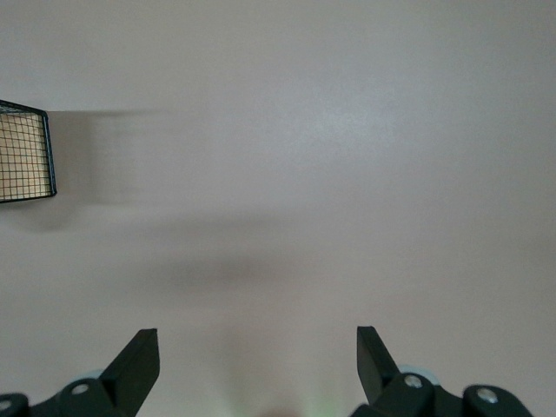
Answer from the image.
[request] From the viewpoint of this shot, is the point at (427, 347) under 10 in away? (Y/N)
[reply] N
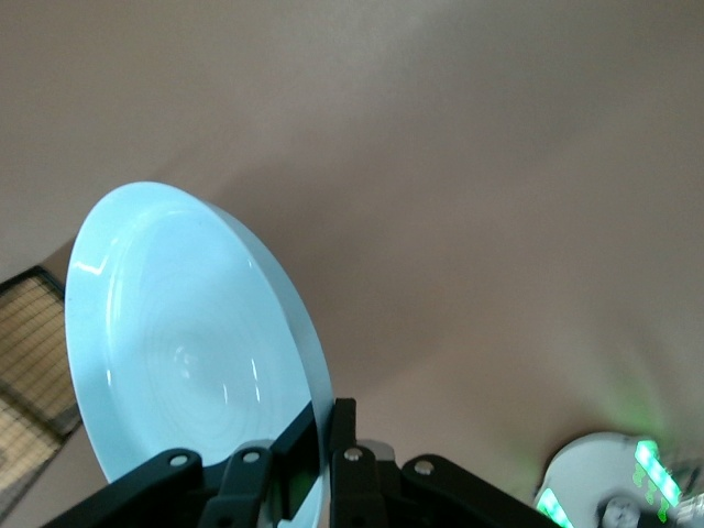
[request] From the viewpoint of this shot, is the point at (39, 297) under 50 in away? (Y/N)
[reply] Y
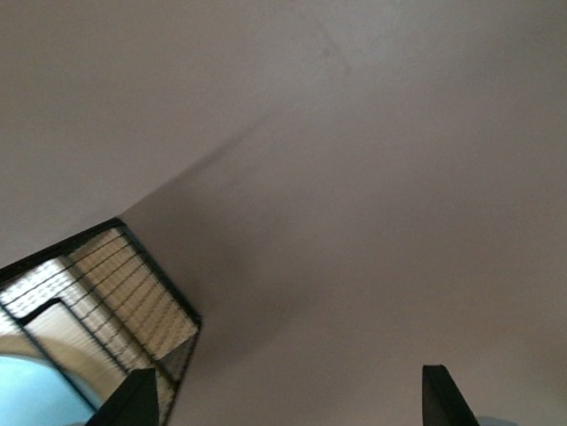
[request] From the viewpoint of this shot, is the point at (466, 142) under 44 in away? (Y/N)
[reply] Y
